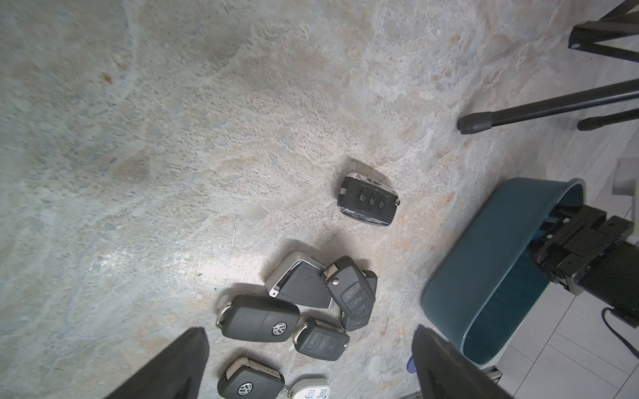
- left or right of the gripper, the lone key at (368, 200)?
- right
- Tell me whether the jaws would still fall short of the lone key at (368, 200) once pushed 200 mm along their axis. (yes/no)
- no
